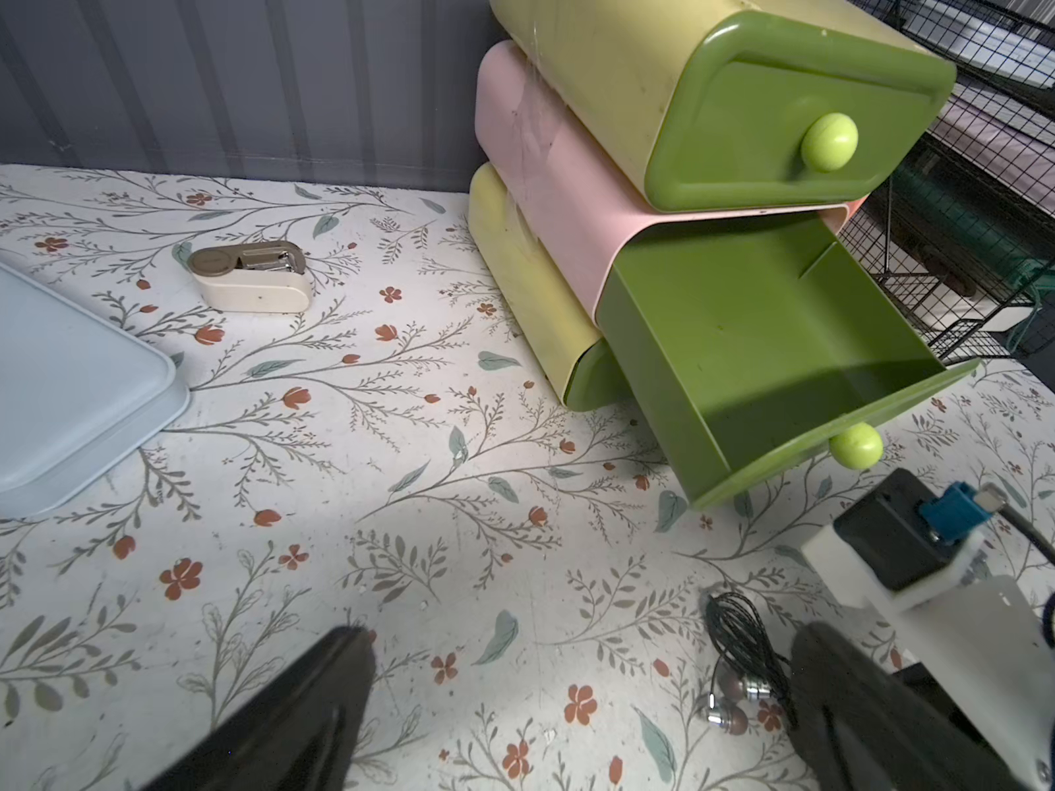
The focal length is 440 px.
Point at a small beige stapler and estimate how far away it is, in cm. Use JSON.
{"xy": [250, 277], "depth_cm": 29.1}
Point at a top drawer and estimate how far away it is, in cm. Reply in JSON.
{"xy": [798, 109], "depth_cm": 20.1}
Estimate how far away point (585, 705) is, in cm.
21.7
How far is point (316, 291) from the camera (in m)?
0.331
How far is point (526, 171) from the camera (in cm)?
27.3
